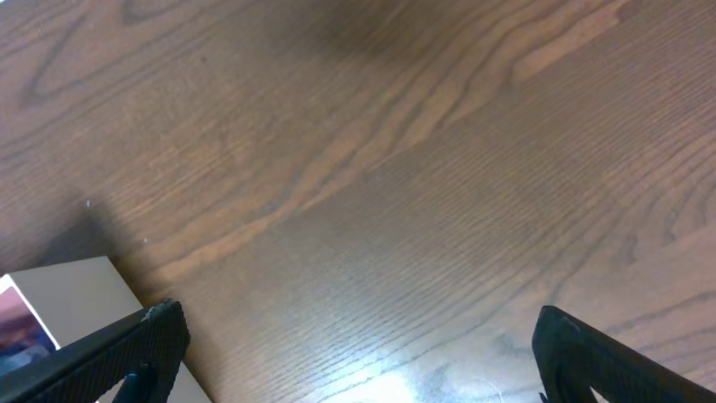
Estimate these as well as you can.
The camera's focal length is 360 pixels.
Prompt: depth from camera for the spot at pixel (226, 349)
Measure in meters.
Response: roughly 0.342 meters

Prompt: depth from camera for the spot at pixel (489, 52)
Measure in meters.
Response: roughly 0.319 meters

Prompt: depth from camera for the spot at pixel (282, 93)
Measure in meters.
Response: roughly 0.339 meters

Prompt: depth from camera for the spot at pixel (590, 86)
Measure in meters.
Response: roughly 0.309 meters

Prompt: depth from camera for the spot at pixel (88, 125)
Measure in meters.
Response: roughly 0.361 meters

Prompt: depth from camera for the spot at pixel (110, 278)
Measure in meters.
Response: roughly 0.341 meters

